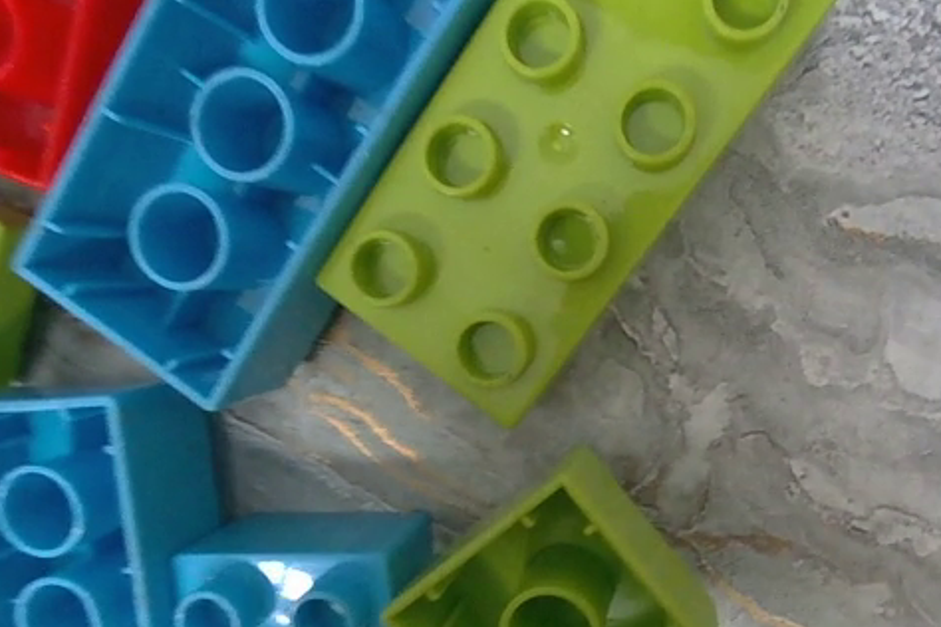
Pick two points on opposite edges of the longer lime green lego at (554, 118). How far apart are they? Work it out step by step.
Actual size ≈ 3.1 cm
Endpoints: (465, 52), (678, 211)
Apparent size = √((678 - 465)² + (211 - 52)²) = 266 px
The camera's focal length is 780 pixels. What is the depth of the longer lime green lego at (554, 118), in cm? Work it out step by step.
Distance = focal length × actual size / apparent size = 780 × 3.1 / 266 = 9.1 cm
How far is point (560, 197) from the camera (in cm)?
9.2
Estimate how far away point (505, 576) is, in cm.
11.0
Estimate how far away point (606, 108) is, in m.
0.090
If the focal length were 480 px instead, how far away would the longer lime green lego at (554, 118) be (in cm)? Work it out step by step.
Distance = focal length × actual size / apparent size = 480 × 3.1 / 266 = 5.6 cm
